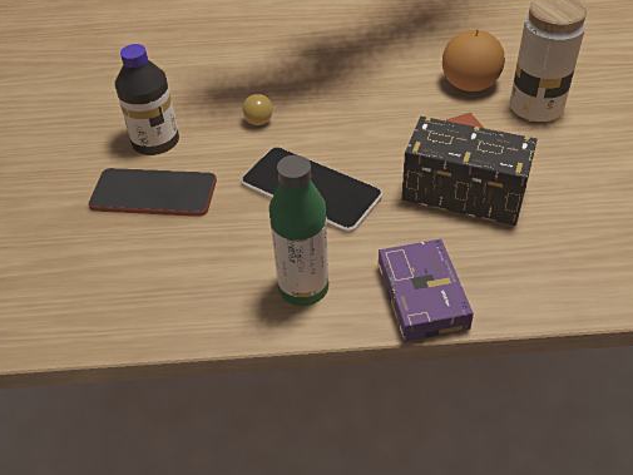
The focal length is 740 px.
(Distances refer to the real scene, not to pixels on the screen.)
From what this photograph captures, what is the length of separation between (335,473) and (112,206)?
895 millimetres

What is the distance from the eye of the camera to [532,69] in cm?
89.6

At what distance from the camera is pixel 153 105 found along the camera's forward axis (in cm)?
88.5

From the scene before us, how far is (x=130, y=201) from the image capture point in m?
0.871

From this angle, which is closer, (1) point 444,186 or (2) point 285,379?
(1) point 444,186

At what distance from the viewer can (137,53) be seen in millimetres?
855

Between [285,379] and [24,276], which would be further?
[285,379]

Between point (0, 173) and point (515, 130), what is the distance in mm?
653

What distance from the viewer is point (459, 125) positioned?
32.97 inches

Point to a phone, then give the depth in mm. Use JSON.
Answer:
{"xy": [331, 183], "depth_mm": 878}

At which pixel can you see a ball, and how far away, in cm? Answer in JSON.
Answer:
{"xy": [257, 109], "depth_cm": 94.0}

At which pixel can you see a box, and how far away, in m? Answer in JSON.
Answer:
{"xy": [424, 290], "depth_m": 0.742}

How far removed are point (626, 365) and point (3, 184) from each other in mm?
1378

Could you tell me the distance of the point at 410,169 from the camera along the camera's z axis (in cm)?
82.7

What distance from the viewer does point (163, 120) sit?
90.9 centimetres

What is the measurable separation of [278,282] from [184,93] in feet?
1.265

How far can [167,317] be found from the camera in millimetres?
765

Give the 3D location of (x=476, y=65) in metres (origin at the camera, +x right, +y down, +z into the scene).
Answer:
(0.205, -0.220, 0.947)

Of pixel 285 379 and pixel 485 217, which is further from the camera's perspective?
pixel 285 379

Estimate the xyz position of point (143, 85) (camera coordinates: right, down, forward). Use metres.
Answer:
(-0.204, -0.179, 0.867)
